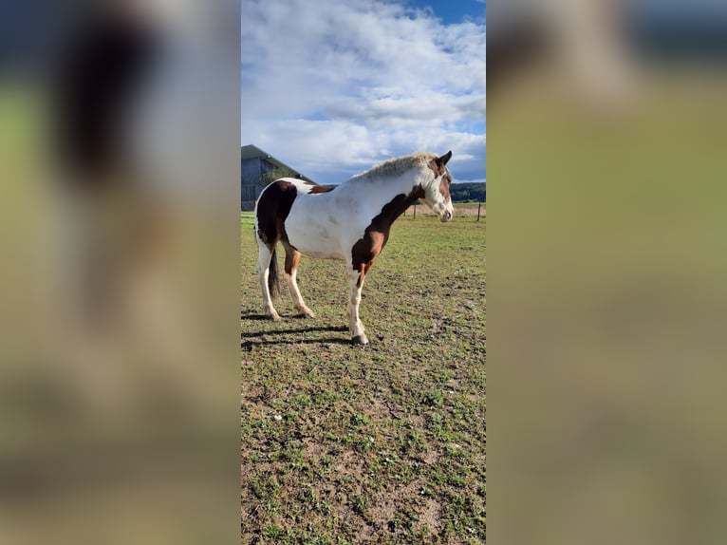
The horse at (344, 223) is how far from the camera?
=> 4297mm
